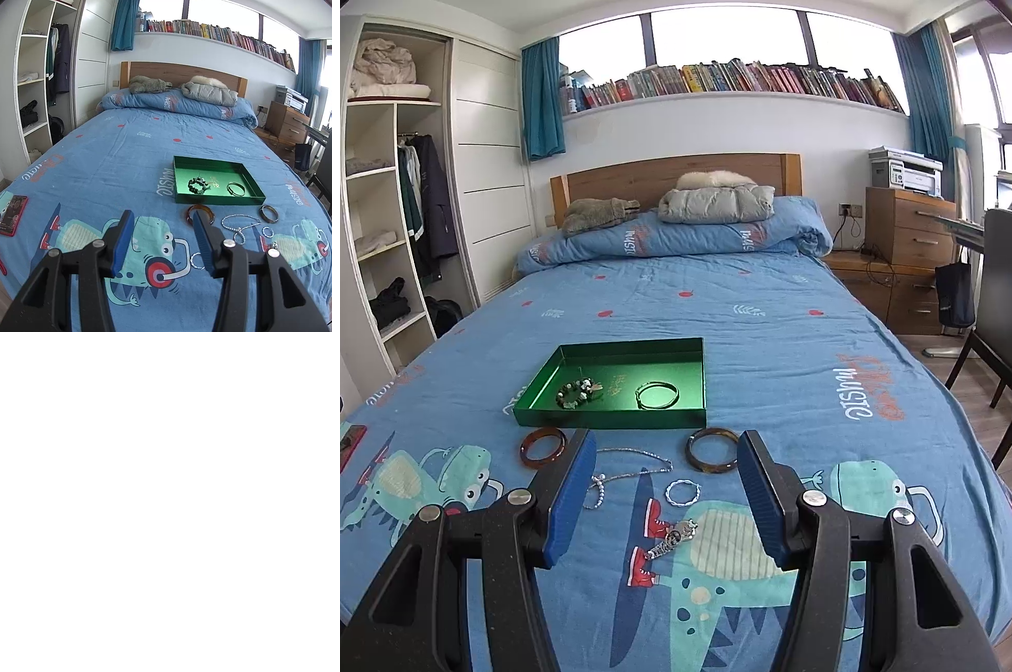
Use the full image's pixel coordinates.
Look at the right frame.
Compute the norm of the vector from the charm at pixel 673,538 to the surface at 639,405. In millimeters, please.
about 231 mm
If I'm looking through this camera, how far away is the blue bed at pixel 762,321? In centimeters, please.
about 74.7 cm
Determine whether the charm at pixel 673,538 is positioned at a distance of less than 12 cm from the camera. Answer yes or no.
no
